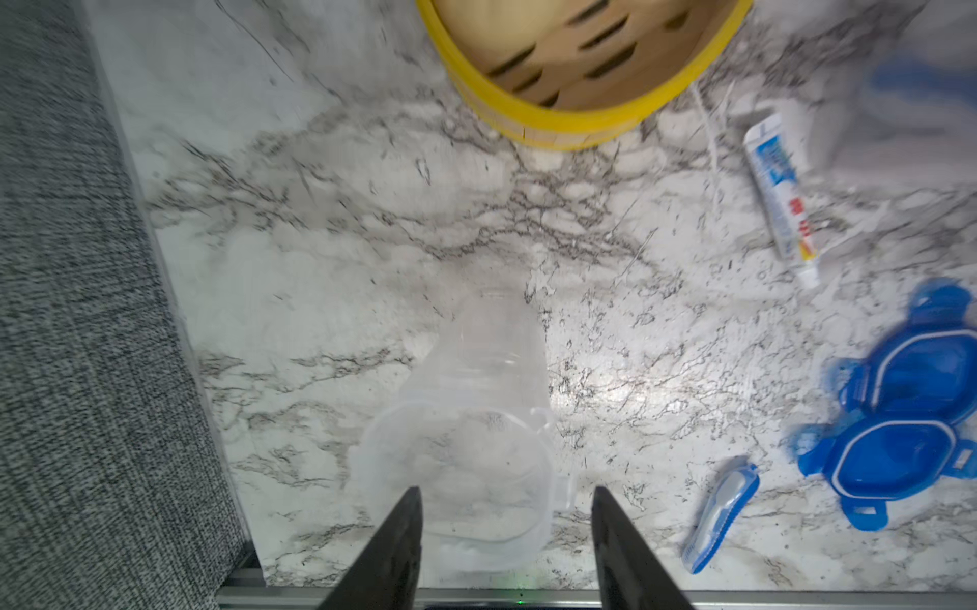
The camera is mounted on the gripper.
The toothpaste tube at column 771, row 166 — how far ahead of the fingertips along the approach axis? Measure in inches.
Estimated 6.3 inches.

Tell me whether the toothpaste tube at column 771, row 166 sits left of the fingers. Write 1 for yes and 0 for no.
0

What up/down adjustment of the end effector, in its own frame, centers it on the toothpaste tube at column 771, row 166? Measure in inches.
Move the gripper 2.7 inches up.

